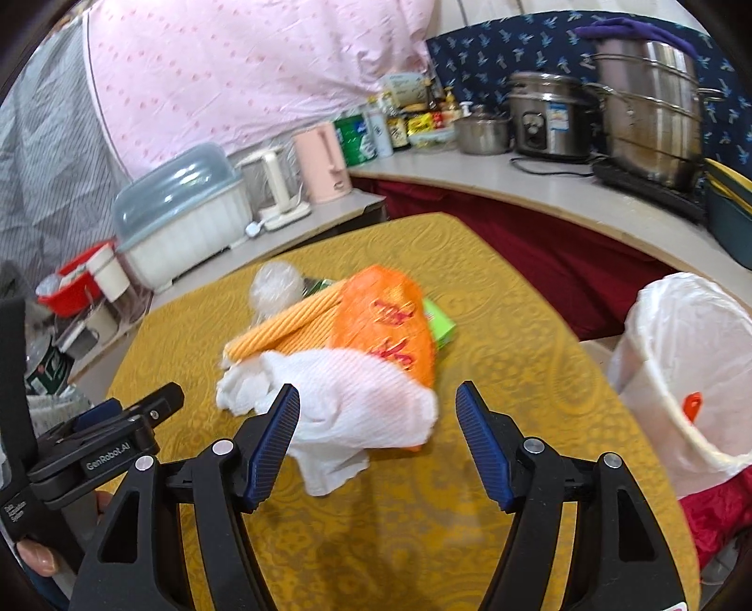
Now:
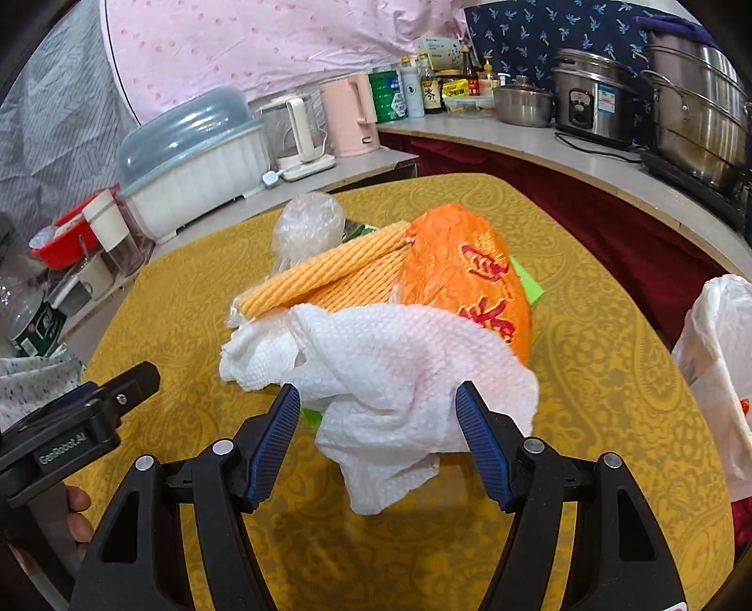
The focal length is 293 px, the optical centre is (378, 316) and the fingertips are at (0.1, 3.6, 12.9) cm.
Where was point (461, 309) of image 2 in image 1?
[370, 349]
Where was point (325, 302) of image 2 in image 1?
[289, 347]
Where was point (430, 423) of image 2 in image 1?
[345, 427]
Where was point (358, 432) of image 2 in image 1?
[300, 433]
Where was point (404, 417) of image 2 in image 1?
[330, 423]
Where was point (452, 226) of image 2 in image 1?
[368, 286]
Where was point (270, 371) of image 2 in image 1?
[252, 399]
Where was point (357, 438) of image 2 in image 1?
[301, 437]
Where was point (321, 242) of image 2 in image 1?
[285, 300]
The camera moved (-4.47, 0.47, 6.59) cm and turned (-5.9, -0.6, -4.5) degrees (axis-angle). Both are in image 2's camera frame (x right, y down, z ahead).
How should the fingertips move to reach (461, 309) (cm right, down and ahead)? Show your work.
Same point in image 1: (370, 349)
Lens distortion: small
Corrected for the turn = (370, 349) rotated by (5.9, 0.6, 4.5) degrees = (372, 318)
Shift in x = 372 - 461 = -89 px
Pixels from centre = 372 - 378 = -6 px
Depth = (focal length · move right - pixels from centre · move ahead) / shift = (293 · (-4.47) - (-6) · 6.59) / (-89) = (-1309.71 - (-39.54)) / (-89) = -1270.17 / (-89) = 14.3 cm
Right of the camera ≈ 4.2 cm
Down from the camera ≈ -0.3 cm
From the fingertips = (right, down, depth) - fingertips = (4.2, -0.3, 14.3) - (0.1, 3.6, 12.9) = (4.1, -3.9, 1.4) cm
Between the fingers? no
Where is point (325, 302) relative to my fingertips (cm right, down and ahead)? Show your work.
Same point in image 1: (289, 347)
Lens distortion: too large to triangulate
Depth by eye ≈ 19.6 cm
Right of the camera = (x - centre x) · depth / focal length = (325 - 378) · 19.6 / 293 = -3.5 cm
Down from the camera = (y - centre y) · depth / focal length = (302 - 316) · 19.6 / 293 = -0.9 cm
From the fingertips = (right, down, depth) - fingertips = (-3.5, -0.9, 19.6) - (0.1, 3.6, 12.9) = (-3.6, -4.5, 6.7) cm
Between the fingers? no
